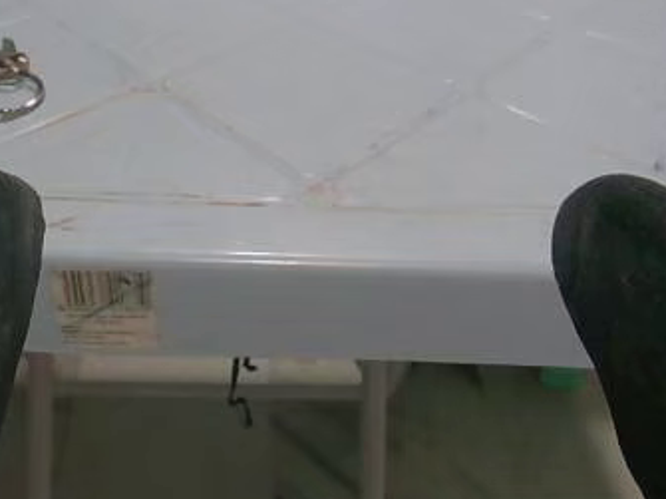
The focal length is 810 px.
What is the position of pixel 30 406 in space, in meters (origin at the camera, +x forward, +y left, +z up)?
(0.783, 0.298, -0.154)

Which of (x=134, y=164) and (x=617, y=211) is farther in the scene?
(x=134, y=164)

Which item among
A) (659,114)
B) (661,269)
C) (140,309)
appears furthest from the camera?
(659,114)

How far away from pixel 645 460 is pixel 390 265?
16.3cm

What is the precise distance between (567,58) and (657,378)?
34.3cm

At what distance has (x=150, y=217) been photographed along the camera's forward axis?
0.263 metres

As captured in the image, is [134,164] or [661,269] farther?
[134,164]

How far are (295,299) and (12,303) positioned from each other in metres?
0.165

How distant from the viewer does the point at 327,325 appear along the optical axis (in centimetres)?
25.4

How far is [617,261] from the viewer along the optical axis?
9.3 cm

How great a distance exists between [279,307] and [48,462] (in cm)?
63.9

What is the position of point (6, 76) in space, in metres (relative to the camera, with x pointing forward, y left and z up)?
(0.348, 0.149, 0.078)

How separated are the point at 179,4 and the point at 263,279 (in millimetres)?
254

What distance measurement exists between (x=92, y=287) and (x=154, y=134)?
87 millimetres

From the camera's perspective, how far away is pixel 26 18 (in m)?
0.413

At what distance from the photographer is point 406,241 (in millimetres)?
261

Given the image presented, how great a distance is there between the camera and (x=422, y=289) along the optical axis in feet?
0.822

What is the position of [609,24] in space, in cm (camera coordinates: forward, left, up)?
(44.6, -14.7, 12.2)

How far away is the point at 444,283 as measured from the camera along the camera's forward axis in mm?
251

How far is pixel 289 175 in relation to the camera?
0.291 meters

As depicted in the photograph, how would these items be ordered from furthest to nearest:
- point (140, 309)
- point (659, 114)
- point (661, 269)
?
1. point (659, 114)
2. point (140, 309)
3. point (661, 269)

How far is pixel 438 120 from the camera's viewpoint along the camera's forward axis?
33.7 centimetres

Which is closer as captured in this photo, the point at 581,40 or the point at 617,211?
the point at 617,211
